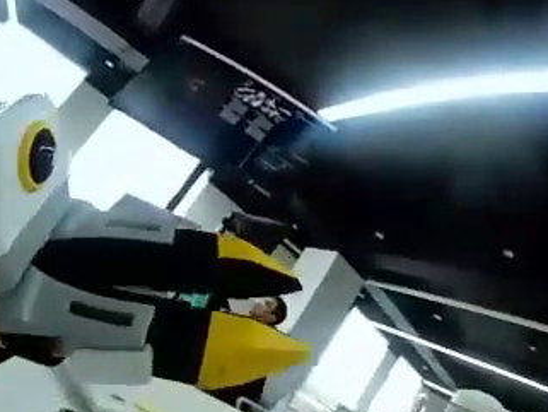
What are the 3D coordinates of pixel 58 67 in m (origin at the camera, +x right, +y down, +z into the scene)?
(-2.557, -1.917, 3.725)

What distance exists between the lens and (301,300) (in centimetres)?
437.8

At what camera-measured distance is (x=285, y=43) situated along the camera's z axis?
2626mm

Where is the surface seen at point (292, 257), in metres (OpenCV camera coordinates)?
(0.281, 0.759, 5.337)

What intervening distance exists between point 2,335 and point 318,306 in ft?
14.725

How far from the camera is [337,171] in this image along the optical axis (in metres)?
3.442

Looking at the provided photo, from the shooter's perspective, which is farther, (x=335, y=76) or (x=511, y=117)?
(x=335, y=76)

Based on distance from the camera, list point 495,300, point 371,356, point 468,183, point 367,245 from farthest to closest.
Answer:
point 371,356
point 367,245
point 495,300
point 468,183

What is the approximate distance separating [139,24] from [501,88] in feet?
10.779

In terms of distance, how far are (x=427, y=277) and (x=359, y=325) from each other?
1573 millimetres

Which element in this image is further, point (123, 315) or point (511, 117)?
point (511, 117)

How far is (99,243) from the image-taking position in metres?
0.153

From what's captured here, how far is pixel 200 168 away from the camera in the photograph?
108.5 cm

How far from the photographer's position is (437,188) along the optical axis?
2.754m

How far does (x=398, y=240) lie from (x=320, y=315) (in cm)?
147.9

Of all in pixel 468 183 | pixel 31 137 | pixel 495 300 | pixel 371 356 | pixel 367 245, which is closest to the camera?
pixel 31 137

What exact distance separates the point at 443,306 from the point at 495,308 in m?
0.791

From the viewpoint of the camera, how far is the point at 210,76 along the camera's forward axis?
3.493ft

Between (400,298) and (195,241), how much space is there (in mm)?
4764

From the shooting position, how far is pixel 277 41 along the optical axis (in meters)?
2.664

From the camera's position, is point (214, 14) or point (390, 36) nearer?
point (390, 36)

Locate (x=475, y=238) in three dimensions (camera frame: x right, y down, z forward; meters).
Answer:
(1.761, 0.183, 2.809)

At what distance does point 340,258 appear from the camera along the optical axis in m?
4.624
